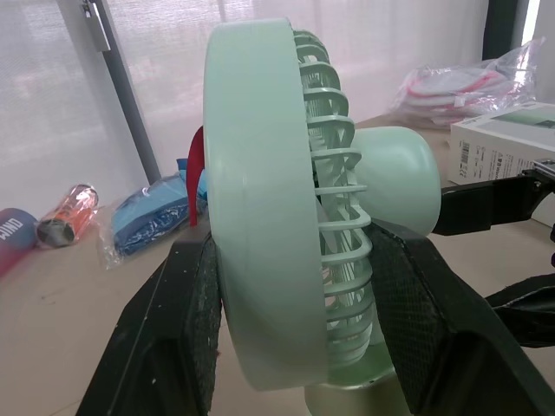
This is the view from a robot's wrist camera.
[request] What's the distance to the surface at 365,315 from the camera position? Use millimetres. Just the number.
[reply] 94
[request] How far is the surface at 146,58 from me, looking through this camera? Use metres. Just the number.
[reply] 0.650
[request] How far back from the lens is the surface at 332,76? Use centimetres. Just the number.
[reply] 10.7
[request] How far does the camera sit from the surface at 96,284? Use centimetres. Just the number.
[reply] 39.3
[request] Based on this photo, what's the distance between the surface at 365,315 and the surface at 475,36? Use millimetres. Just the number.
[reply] 1230
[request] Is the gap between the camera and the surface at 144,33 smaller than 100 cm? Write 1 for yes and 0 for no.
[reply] 1
